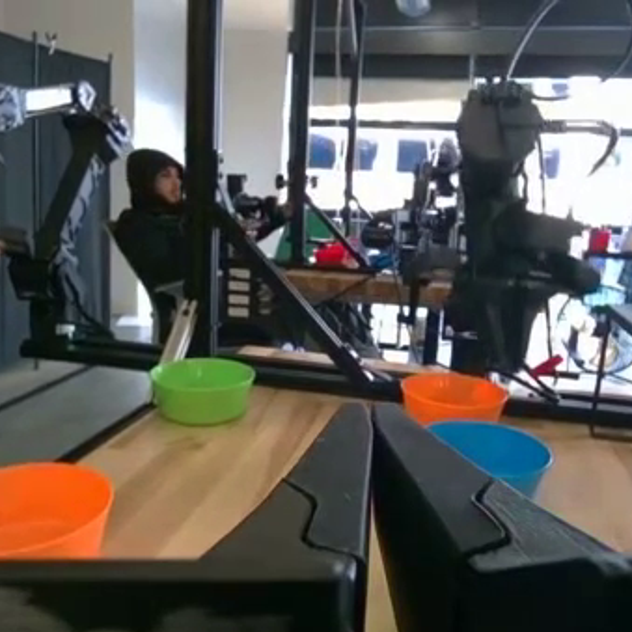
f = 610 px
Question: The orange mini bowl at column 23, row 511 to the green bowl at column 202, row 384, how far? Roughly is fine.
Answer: 30 cm

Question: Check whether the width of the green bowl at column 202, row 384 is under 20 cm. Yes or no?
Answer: yes

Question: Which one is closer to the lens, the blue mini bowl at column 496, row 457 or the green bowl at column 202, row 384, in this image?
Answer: the blue mini bowl

